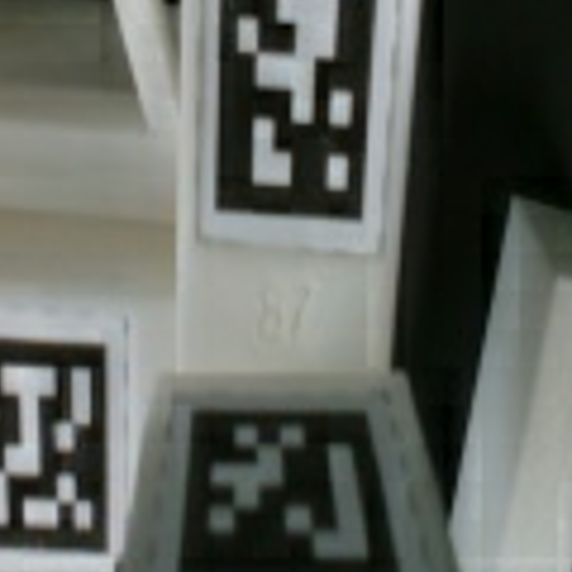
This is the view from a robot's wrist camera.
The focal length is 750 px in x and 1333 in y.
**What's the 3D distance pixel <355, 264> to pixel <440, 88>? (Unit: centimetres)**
10.9

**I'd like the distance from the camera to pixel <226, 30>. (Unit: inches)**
3.6

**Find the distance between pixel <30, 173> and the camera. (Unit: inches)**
4.0

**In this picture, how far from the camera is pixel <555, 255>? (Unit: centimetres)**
19.1

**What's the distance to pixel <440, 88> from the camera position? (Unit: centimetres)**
20.2

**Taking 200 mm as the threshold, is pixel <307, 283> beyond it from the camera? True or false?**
false

